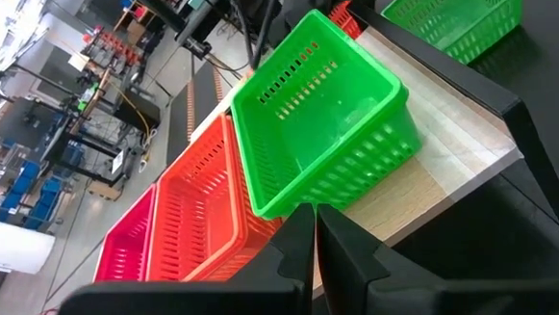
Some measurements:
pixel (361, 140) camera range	0.178 m
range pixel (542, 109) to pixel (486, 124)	0.185 m
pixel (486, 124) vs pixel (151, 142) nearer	pixel (486, 124)
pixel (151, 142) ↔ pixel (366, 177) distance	3.851 m
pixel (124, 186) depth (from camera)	3.624 m
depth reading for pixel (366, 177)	0.208 m
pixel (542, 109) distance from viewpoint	0.307 m
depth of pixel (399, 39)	0.225 m
